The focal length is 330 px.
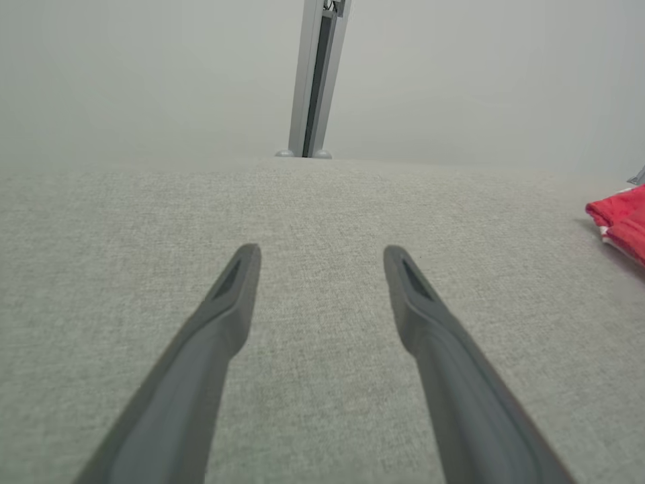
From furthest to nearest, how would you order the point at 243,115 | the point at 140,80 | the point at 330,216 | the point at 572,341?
the point at 243,115 > the point at 140,80 > the point at 330,216 > the point at 572,341

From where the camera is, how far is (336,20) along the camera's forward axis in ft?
1.689

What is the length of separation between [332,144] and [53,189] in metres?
0.511

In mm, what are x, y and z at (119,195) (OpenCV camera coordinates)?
(-139, -32, 228)

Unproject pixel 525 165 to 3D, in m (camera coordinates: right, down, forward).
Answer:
(0.511, -0.193, 0.806)

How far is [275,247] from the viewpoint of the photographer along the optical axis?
0.661 feet

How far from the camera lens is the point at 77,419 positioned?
11.6 centimetres

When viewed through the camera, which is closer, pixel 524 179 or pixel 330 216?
pixel 330 216

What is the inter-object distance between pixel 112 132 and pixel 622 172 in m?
1.267

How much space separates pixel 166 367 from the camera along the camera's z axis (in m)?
0.066

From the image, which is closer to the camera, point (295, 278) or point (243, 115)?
point (295, 278)

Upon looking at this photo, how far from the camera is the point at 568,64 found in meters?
0.653

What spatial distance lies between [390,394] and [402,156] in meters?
0.647

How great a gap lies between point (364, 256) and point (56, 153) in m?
0.582

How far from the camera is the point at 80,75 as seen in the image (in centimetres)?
47.1

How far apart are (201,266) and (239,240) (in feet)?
0.097

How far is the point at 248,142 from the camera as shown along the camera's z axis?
60.0 centimetres

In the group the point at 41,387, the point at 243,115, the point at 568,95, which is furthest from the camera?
the point at 568,95

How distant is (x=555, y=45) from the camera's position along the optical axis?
62.0 centimetres

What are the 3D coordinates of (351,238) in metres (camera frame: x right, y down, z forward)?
(0.019, -0.002, 0.218)

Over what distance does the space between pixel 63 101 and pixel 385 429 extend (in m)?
0.614

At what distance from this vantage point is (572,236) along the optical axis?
0.880 feet

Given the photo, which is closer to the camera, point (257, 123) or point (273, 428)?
point (273, 428)
